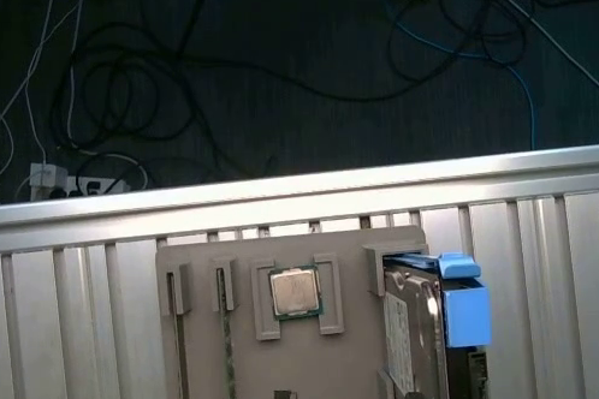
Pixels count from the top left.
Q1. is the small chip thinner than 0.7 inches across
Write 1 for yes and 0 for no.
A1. 0

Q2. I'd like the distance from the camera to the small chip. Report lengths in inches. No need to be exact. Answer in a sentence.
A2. It's 14 inches away.

